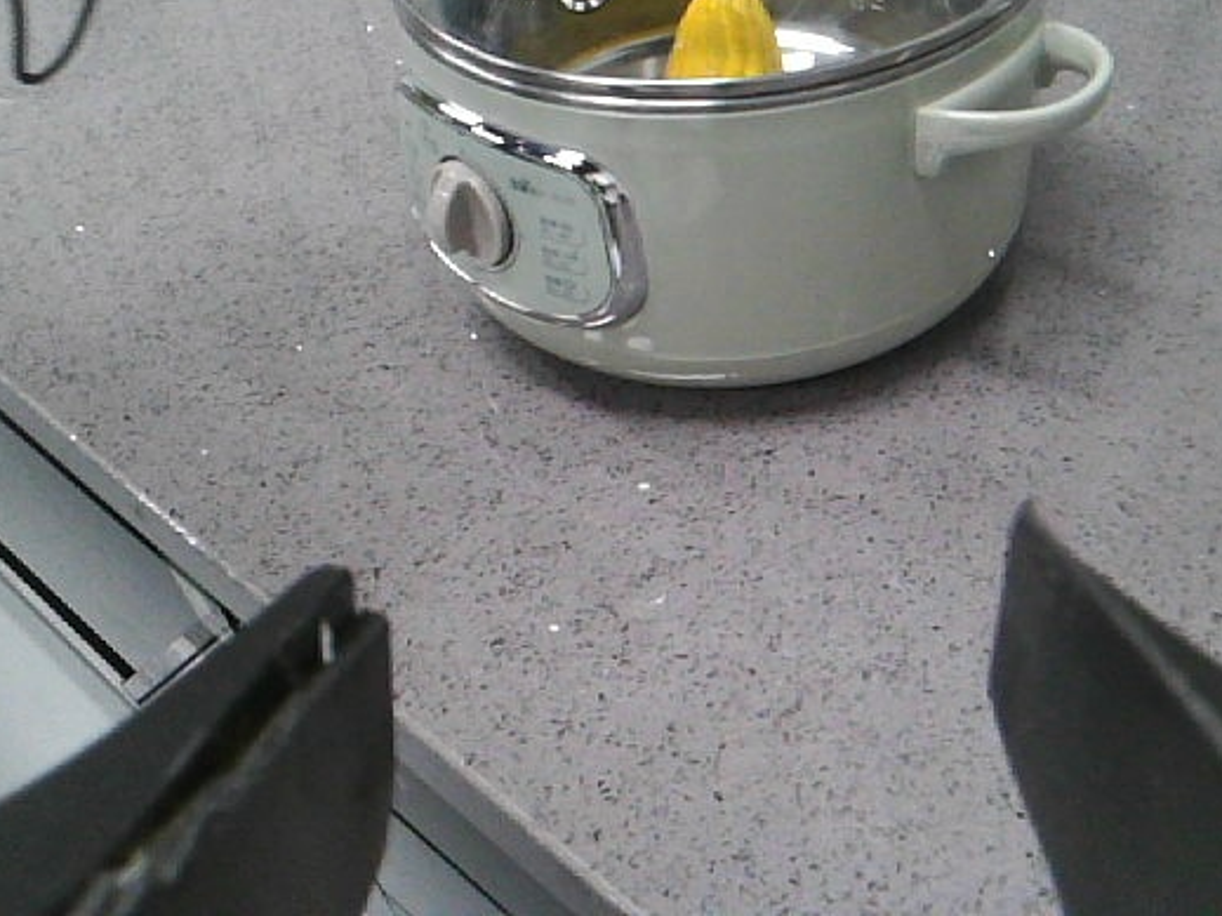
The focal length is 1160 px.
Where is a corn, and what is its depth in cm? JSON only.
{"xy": [724, 38], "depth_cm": 44.1}
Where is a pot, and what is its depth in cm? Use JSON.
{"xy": [775, 220], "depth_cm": 36.6}
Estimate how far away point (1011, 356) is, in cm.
44.6
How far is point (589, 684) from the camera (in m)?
0.355
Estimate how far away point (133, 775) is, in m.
0.077
